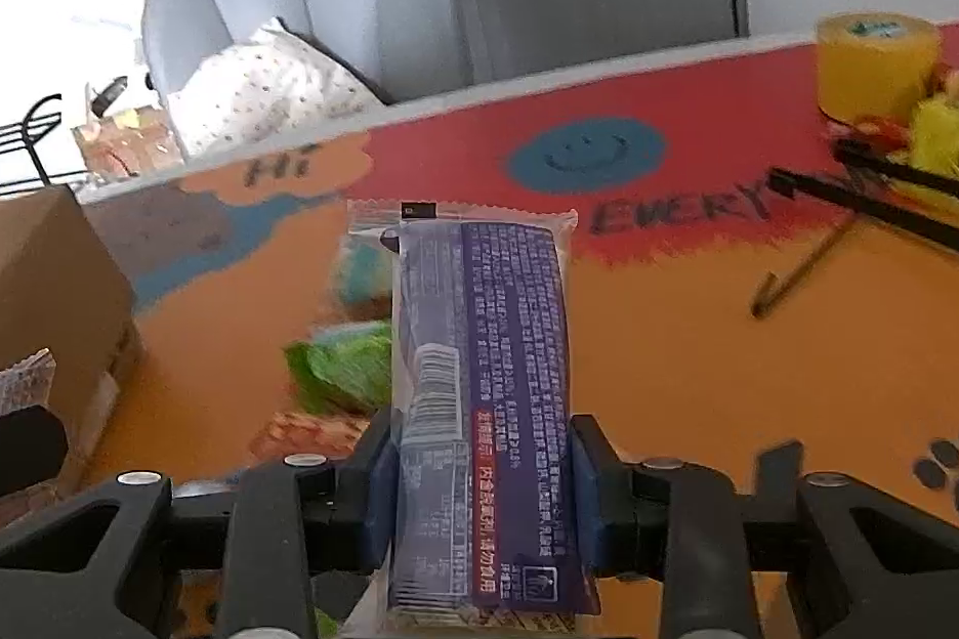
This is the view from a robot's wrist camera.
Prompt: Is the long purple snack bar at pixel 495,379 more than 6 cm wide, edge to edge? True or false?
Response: False.

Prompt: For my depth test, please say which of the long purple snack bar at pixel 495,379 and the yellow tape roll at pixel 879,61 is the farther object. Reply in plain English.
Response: The yellow tape roll, by depth.

